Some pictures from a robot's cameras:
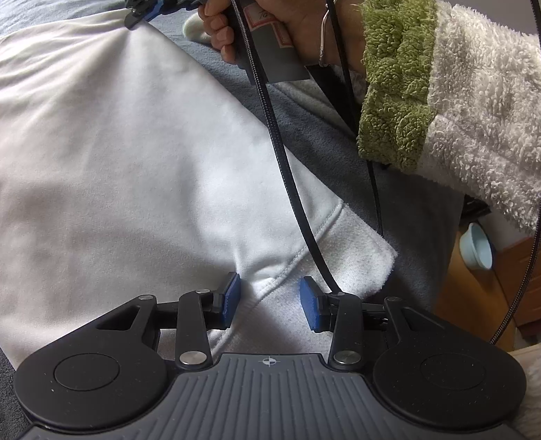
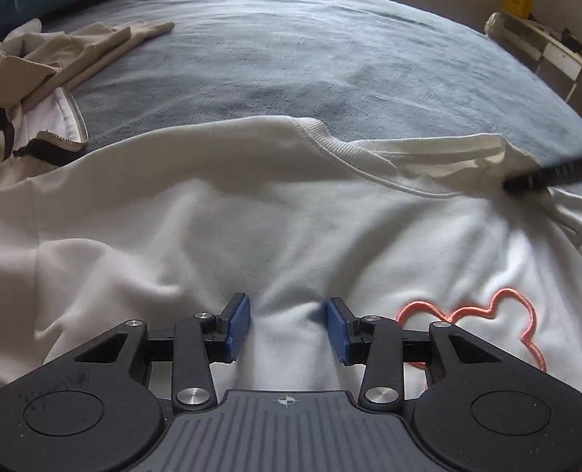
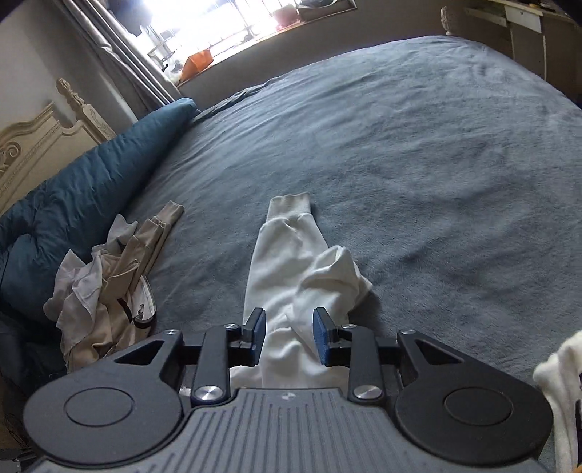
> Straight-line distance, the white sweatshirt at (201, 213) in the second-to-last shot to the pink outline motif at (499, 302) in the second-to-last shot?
roughly 7.5 inches
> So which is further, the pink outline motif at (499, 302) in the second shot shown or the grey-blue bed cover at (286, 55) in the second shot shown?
The grey-blue bed cover, it's more distant.
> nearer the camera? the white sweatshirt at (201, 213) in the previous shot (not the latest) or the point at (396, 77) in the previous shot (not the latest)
The white sweatshirt at (201, 213) in the previous shot (not the latest) is closest.
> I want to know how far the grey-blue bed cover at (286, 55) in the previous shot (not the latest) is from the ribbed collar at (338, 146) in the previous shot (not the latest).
Best guess: 8.1 inches.
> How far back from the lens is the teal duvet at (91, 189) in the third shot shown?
Looks like 30.3 inches.
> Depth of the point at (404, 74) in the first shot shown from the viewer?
It's about 4.9 inches away.
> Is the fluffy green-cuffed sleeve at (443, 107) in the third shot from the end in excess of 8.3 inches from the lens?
no
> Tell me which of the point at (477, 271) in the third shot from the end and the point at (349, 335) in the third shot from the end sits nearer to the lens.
That would be the point at (349, 335) in the third shot from the end.
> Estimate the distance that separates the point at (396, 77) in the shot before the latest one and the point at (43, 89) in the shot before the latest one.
About 16.4 inches apart.
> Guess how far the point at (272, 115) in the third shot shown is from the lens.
It's about 30.7 inches away.
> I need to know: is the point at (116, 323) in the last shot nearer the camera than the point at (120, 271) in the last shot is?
yes
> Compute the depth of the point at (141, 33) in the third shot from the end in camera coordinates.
Depth: 9.0 inches.
